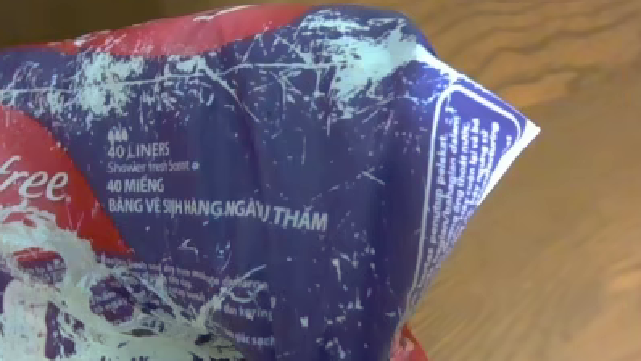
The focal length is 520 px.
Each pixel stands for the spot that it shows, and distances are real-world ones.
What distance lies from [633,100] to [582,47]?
0.320 feet

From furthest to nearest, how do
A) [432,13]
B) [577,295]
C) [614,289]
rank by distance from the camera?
[614,289], [577,295], [432,13]

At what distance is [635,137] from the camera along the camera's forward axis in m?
0.486

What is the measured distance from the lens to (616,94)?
46.8 centimetres

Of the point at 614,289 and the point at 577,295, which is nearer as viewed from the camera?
the point at 577,295

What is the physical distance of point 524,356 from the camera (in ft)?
1.182

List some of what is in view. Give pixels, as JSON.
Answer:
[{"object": "purple liner pack", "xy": [218, 223]}]

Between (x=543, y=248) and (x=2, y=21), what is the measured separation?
0.356m

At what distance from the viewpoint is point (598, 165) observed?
0.440 meters

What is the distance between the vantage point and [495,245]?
348mm

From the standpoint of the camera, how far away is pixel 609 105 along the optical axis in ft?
1.505

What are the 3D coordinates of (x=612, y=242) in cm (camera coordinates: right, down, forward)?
(24.8, 5.3, 44.7)

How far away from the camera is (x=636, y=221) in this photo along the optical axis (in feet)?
1.566

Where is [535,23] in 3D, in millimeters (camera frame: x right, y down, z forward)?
(161, -117, 395)

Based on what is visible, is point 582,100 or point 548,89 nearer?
point 548,89

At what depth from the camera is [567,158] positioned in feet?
1.346

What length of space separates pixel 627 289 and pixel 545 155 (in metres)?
0.166

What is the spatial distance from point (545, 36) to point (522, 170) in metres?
0.110
